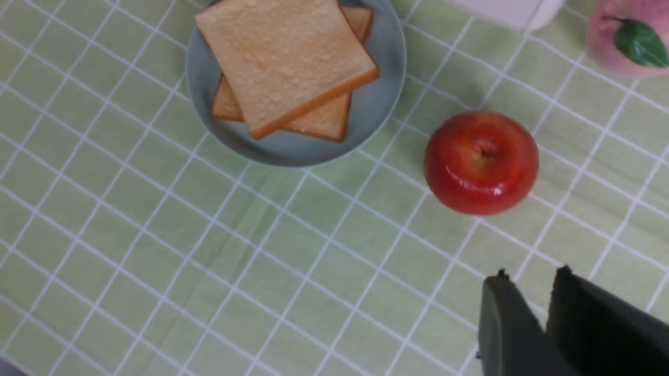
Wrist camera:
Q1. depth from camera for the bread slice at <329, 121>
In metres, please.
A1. 0.394

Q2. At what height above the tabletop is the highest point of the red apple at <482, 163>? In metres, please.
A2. 0.072

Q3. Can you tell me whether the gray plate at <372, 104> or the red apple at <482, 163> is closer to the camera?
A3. red apple

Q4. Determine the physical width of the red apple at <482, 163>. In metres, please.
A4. 0.078

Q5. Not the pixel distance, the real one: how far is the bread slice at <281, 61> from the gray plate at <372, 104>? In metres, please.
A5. 0.083

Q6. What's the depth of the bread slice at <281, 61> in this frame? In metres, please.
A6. 0.388

